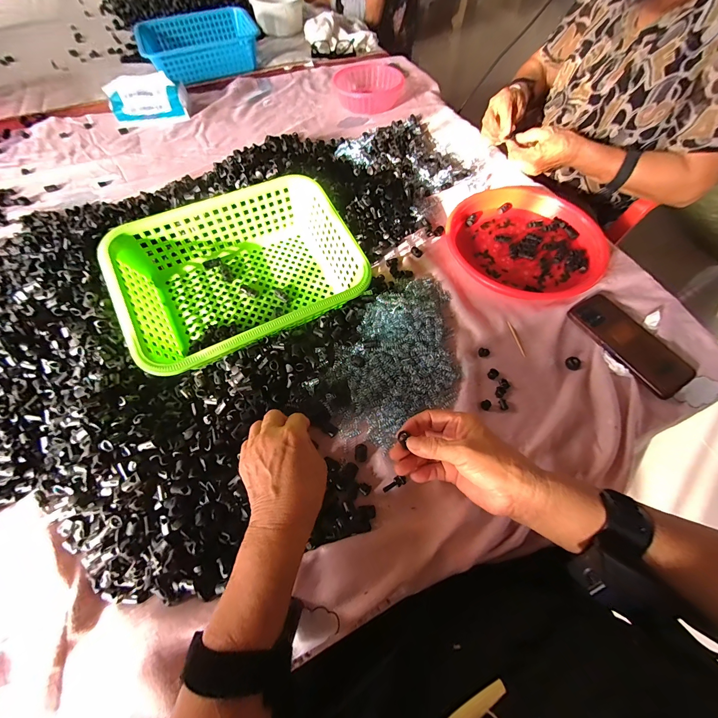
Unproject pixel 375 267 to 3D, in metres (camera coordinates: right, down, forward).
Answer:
(0.028, -0.157, 0.527)

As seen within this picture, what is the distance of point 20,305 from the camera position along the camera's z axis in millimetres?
389

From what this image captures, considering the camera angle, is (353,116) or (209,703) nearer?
(209,703)

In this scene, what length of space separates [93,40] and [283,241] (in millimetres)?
1140

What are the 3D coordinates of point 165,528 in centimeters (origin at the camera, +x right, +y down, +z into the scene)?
(-19.7, 17.3, 31.3)

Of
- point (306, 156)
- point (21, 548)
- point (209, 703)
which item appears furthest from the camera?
point (306, 156)

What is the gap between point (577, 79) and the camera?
25.06 inches

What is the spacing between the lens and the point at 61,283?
0.403 meters

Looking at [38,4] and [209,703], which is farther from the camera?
[38,4]

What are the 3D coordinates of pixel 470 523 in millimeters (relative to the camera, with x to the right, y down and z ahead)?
(113, 168, 313)

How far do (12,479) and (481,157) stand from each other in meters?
0.937

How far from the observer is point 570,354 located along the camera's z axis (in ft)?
1.456

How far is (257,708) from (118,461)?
25.9 cm

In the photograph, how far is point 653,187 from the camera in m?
0.583

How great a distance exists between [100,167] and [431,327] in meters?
0.796

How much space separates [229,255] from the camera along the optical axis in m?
0.484

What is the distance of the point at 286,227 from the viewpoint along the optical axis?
499 millimetres

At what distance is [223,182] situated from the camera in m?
0.494

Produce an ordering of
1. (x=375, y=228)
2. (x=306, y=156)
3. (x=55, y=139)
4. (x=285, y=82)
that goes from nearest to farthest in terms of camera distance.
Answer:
(x=375, y=228) < (x=306, y=156) < (x=55, y=139) < (x=285, y=82)

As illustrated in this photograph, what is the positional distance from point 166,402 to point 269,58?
3.457 ft

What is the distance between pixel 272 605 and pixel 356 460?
0.171 metres

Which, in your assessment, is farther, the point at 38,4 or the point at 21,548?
the point at 38,4

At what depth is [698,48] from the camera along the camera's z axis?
484 millimetres
